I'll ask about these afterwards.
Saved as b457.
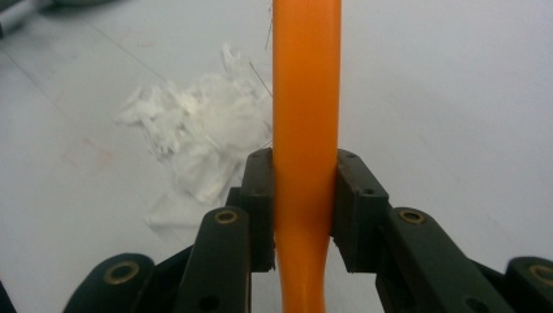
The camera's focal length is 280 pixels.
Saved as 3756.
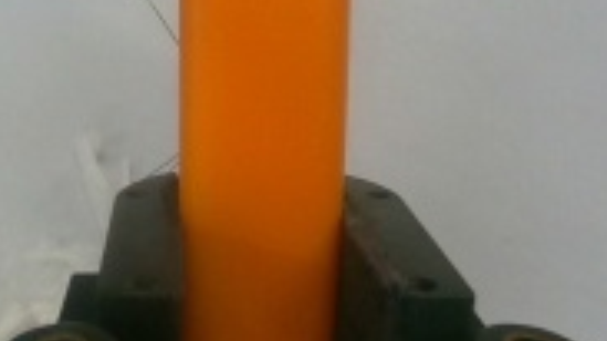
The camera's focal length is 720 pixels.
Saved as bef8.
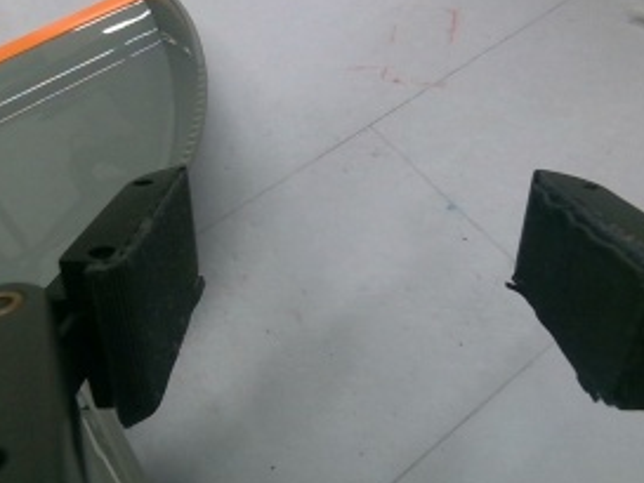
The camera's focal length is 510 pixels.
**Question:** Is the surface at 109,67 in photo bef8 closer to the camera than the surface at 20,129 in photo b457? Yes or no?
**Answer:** Yes.

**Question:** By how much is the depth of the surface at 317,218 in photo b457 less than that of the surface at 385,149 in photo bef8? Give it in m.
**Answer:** 0.083 metres.

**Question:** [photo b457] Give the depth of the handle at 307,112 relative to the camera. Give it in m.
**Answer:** About 0.088 metres.

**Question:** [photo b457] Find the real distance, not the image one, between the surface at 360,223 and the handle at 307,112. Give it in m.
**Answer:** About 0.036 metres.

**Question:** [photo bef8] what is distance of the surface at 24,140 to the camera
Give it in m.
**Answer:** About 0.188 metres.

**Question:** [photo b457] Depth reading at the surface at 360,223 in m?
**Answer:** About 0.076 metres.

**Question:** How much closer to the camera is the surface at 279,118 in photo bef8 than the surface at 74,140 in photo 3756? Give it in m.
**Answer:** 0.069 metres.

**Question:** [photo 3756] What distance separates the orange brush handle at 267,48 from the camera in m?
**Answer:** About 0.089 metres.

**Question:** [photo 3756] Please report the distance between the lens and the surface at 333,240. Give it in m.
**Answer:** About 0.095 metres.

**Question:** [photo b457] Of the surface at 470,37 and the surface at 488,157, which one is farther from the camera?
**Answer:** The surface at 470,37.

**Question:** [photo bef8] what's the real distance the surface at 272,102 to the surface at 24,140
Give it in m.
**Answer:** About 0.091 metres.

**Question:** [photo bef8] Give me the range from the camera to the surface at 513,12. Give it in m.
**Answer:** About 0.204 metres.

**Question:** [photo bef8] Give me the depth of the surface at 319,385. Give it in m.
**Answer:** About 0.139 metres.

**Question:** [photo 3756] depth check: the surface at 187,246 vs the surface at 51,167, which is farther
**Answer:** The surface at 51,167.

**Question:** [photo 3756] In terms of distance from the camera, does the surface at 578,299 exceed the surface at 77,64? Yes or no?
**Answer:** No.

